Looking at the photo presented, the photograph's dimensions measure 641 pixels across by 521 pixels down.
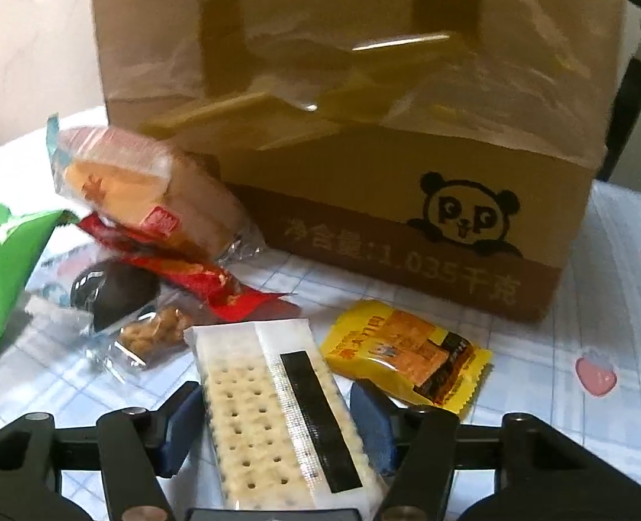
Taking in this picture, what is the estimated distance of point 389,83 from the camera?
158 millimetres

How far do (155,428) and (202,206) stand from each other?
128 mm

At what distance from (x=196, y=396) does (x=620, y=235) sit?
32.7cm

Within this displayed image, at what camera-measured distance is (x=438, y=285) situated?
0.217 metres

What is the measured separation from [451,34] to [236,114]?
9.0 centimetres

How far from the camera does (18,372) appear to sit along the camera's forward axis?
0.167m

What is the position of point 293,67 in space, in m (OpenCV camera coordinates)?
(-0.011, -0.088, 0.189)

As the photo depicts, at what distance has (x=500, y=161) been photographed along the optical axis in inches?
6.78

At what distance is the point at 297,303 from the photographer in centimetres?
21.7

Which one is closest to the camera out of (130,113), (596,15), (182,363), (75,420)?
(596,15)

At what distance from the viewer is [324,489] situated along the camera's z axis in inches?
3.95

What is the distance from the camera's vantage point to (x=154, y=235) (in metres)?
0.186

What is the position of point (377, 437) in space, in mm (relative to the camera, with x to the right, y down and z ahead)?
(15, 43, 102)

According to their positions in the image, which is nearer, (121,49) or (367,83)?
(367,83)

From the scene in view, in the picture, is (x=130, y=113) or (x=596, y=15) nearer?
(x=596, y=15)

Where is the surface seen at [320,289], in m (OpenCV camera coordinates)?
(0.000, 0.015, 0.227)

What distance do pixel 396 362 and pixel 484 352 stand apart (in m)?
0.043

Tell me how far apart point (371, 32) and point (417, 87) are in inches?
1.21

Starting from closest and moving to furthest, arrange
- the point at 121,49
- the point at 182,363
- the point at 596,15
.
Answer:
the point at 596,15 < the point at 182,363 < the point at 121,49

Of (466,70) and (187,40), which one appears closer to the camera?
(466,70)

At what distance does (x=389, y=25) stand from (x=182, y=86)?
12.2cm

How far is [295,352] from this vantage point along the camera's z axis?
5.64 inches

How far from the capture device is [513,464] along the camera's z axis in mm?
70
